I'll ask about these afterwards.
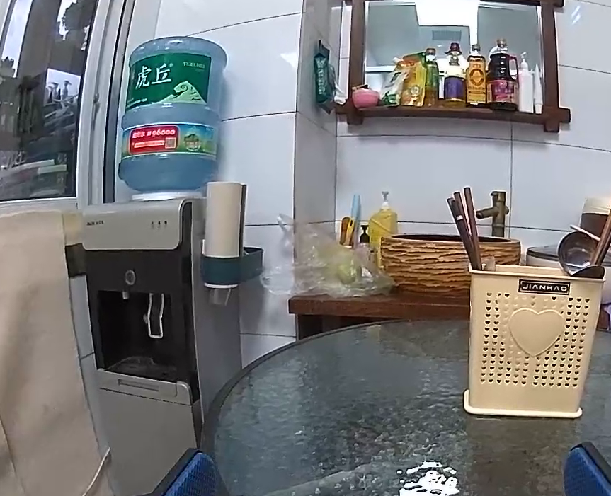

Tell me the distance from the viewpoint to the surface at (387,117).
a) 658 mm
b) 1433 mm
b) 1433 mm
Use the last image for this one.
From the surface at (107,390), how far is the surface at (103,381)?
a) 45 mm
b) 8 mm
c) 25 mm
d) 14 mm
c) 25 mm
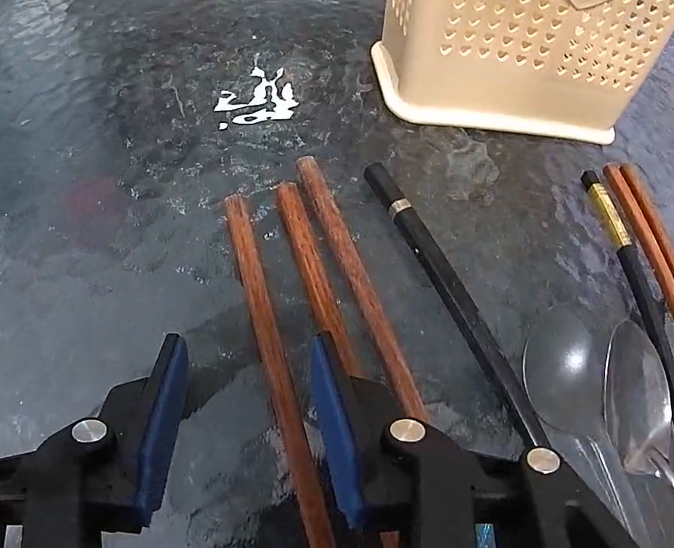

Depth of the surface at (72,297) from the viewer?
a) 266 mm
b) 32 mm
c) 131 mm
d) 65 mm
c) 131 mm
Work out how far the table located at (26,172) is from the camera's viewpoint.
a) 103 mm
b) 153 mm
b) 153 mm
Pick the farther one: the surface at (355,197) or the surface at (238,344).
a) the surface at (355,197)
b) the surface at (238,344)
a) the surface at (355,197)
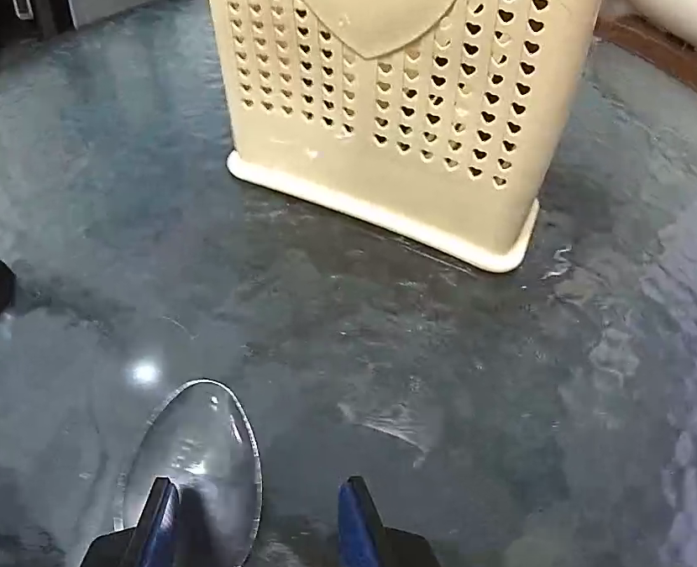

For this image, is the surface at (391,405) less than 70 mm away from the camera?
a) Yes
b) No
b) No
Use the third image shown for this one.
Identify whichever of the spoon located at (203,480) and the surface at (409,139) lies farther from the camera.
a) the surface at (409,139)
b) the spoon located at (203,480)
a) the surface at (409,139)
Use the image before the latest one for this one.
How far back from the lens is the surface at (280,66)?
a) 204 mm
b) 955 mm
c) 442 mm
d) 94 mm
a) 204 mm
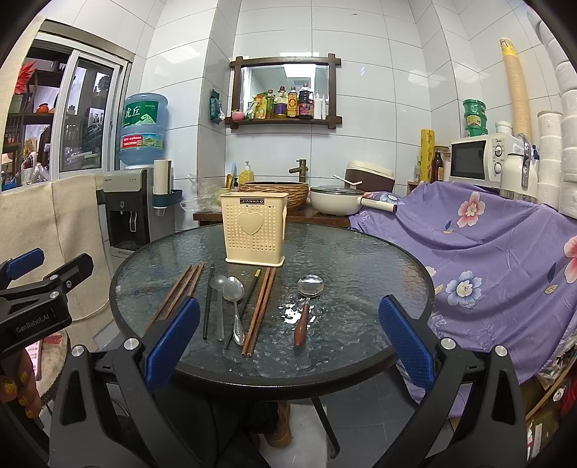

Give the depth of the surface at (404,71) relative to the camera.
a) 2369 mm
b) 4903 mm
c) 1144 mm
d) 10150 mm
c) 1144 mm
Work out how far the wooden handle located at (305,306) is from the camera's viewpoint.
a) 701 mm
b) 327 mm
b) 327 mm
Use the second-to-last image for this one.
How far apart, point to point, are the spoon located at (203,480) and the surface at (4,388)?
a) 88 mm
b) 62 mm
a) 88 mm
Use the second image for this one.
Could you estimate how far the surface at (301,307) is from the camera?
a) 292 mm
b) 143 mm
b) 143 mm
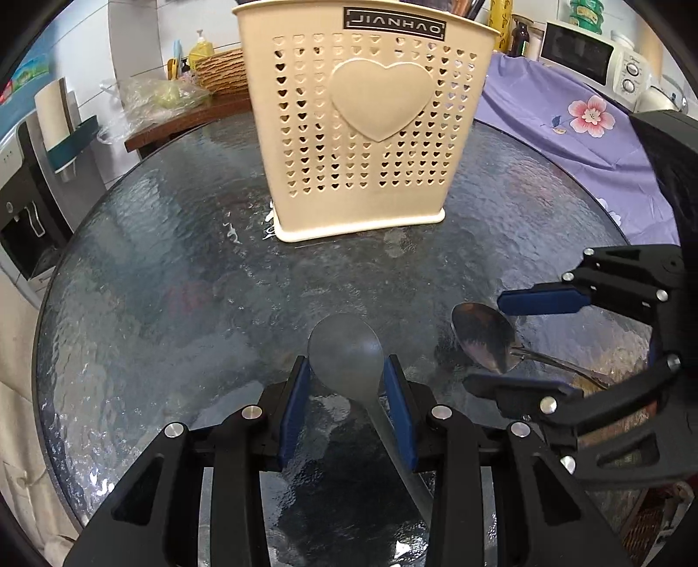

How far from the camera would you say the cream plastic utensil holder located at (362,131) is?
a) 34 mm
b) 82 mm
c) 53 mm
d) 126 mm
d) 126 mm
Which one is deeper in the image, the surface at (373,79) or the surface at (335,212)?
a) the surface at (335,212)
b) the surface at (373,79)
a) the surface at (335,212)
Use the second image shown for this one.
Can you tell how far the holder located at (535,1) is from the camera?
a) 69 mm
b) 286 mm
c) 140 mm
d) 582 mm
c) 140 mm
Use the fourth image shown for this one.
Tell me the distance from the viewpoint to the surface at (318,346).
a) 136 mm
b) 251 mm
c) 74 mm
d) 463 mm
b) 251 mm
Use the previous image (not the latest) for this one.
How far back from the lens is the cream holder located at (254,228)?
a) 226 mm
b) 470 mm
b) 470 mm
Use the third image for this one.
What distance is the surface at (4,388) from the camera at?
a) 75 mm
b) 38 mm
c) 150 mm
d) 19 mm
c) 150 mm
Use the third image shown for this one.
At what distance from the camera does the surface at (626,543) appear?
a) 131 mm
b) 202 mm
a) 131 mm
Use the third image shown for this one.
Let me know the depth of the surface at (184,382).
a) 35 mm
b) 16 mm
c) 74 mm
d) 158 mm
d) 158 mm
